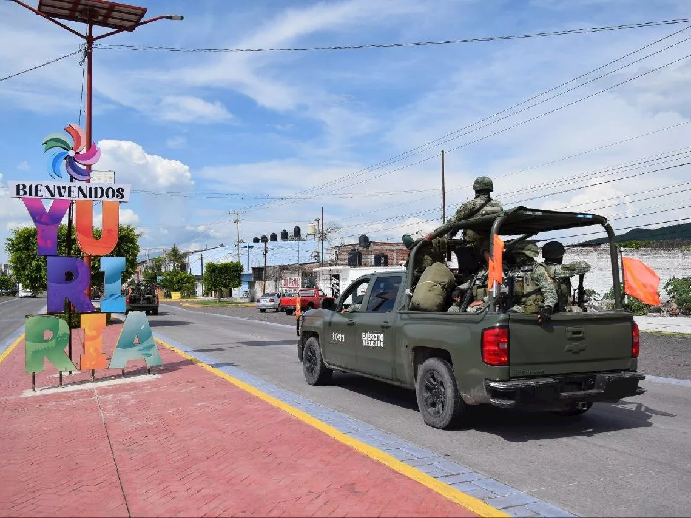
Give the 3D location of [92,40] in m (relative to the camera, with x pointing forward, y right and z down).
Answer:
(11.84, -4.87, -4.20)

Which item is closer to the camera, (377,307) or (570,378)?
(570,378)

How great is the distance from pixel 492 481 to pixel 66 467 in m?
3.71

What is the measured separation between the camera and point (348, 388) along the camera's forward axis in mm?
9281

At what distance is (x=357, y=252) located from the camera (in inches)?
1943

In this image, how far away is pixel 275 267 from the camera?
6597 cm

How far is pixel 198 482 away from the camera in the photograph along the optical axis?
4.94 meters

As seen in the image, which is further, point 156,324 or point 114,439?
point 156,324

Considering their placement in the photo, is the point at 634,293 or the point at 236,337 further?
the point at 236,337

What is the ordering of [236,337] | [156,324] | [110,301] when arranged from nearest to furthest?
[110,301]
[236,337]
[156,324]

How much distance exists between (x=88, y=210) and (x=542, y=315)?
7.84 metres

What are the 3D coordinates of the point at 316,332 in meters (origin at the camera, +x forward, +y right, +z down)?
(9.47, -0.45, 1.13)

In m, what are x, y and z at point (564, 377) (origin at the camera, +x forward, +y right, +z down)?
(5.96, 2.13, 1.15)

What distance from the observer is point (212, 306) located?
55116 mm

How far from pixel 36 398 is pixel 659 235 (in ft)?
227

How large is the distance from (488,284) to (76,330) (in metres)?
19.4

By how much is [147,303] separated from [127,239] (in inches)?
390

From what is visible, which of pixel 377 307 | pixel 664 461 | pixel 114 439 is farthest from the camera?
pixel 377 307

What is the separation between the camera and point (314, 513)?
4.23m

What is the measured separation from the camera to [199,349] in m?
15.8

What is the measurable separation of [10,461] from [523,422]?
529 cm

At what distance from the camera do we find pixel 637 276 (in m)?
7.03

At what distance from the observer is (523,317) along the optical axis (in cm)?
582
